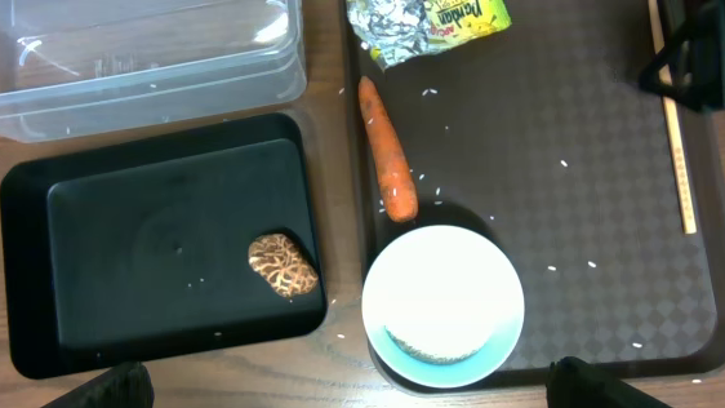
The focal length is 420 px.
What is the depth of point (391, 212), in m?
0.347
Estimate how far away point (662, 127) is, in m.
0.358
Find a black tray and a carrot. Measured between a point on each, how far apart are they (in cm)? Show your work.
Black tray: at (136, 217), depth ≈ 38.8 cm
Carrot: at (396, 186), depth ≈ 34.5 cm
Gap in the image plane ≈ 23.8 cm
Depth gap = 38.8 - 34.5 = 4.3 cm
Distance = √(gap in the image plane² + depth gap²) = √(23.8² + 4.3²) = 24.2 cm
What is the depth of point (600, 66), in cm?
36.9
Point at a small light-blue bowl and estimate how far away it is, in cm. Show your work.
Pixel: (474, 260)
Opposite edges: (363, 307), (524, 307)
Apparent span = 524 - 363 = 161 px
Real span ≈ 12.0 cm
Depth = focal length · real span / apparent span = 420 · 12.0 / 161 = 31.3 cm
